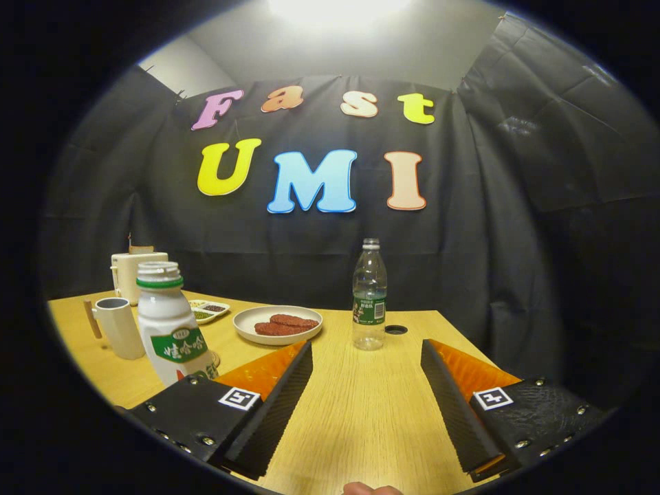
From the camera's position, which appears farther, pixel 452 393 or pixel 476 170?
pixel 476 170

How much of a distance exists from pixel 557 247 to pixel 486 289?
1.016 ft

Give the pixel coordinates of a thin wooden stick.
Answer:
[93, 324]

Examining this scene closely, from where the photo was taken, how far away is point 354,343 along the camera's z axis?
15.02 inches

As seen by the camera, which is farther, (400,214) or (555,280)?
(400,214)

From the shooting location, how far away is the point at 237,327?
401mm

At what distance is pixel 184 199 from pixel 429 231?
3.542 feet

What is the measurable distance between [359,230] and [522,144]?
72.5cm

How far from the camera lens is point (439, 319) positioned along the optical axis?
50.2 cm

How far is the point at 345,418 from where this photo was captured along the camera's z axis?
0.179 metres

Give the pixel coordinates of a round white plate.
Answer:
(245, 328)

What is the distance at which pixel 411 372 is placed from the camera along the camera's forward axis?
268mm

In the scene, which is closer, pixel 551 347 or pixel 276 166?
pixel 551 347

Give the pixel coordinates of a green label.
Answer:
(180, 346)

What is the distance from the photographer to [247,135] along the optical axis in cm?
87.4

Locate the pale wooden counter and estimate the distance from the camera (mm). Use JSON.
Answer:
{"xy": [366, 412], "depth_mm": 187}

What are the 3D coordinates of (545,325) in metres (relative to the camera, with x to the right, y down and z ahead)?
(0.665, 0.284, 0.420)

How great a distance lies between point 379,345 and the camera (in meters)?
0.367

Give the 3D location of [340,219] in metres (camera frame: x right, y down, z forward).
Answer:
(0.037, -0.116, 0.812)

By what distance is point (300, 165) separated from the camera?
839 mm

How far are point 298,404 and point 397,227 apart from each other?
71.6 centimetres
